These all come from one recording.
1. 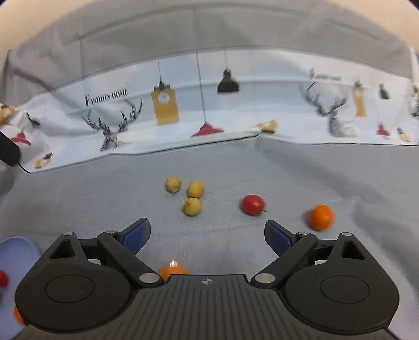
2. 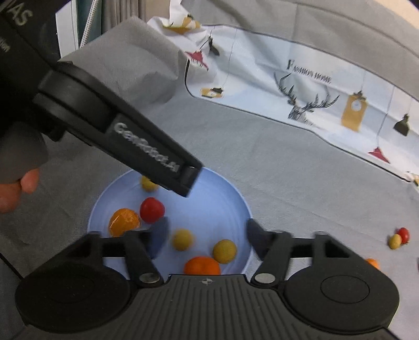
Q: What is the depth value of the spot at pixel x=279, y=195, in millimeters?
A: It's roughly 285 mm from the lens.
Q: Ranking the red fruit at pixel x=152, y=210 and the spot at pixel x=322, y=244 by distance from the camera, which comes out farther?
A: The red fruit at pixel x=152, y=210.
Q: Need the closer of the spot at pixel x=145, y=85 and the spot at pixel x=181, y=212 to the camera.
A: Pretty sure it's the spot at pixel x=181, y=212.
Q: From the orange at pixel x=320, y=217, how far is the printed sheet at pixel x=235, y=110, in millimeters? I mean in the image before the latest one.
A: approx 346 mm
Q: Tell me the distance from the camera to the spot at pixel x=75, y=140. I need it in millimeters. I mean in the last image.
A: About 251 mm.
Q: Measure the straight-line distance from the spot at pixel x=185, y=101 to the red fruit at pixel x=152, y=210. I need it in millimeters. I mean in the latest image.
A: My estimate is 315 mm.
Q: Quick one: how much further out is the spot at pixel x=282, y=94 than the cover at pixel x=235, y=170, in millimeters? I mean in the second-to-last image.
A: About 115 mm further away.
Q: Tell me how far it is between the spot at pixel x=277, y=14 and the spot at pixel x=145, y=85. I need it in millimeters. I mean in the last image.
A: 391 mm
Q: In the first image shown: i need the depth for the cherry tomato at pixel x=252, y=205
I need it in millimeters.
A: I'd estimate 271 mm.
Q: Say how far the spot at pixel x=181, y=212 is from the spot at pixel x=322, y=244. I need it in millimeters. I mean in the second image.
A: My estimate is 191 mm.
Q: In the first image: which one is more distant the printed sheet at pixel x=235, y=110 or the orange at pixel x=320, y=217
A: The more distant is the printed sheet.
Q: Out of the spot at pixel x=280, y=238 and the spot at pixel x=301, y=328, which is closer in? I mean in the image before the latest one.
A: Closer: the spot at pixel x=301, y=328
